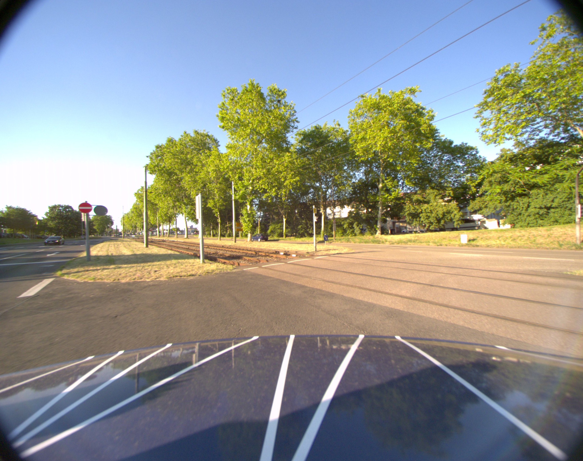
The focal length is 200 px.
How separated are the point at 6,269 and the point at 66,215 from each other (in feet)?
311

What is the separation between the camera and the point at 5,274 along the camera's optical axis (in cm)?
926

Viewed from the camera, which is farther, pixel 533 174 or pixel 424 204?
pixel 424 204

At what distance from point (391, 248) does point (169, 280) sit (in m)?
18.1

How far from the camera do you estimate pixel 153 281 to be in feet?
23.0

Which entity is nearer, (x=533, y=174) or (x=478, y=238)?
(x=478, y=238)

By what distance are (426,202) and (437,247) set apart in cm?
1244

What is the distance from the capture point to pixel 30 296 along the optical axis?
19.2 ft

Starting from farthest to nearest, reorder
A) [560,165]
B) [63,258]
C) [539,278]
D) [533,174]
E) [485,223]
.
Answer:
[485,223]
[533,174]
[560,165]
[63,258]
[539,278]

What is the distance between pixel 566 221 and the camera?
2009 centimetres

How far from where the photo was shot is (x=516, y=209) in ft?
77.0

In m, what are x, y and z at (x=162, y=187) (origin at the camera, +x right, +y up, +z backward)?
(-23.84, 8.25, -37.43)

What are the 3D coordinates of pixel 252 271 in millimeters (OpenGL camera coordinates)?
(-1684, -1604, -8503)

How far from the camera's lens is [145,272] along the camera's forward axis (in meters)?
8.41

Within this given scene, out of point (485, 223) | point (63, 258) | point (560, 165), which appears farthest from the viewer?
point (485, 223)

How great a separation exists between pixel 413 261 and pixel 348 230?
1236 inches

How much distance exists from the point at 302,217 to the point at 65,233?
304 ft

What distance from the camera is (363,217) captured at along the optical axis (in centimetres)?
3410

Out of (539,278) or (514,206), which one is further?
(514,206)

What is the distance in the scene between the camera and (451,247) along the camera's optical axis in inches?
750

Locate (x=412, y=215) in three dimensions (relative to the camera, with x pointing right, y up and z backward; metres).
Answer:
(16.69, 2.32, -28.41)

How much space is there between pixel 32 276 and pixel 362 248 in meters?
20.1

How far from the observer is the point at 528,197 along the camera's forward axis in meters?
22.8
